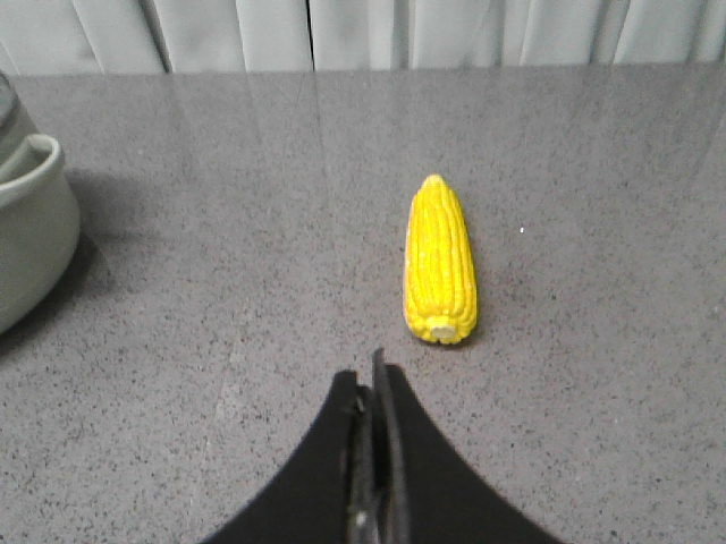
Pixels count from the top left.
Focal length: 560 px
From the camera's viewpoint, the closer of the spot at pixel (448, 341) and the spot at pixel (140, 177) is the spot at pixel (448, 341).
The estimated distance from the spot at pixel (305, 528) to the spot at pixel (366, 482) is 2.9 cm.
When the spot at pixel (366, 482) and the spot at pixel (447, 303) are compared by distance to the camera, the closer is the spot at pixel (366, 482).
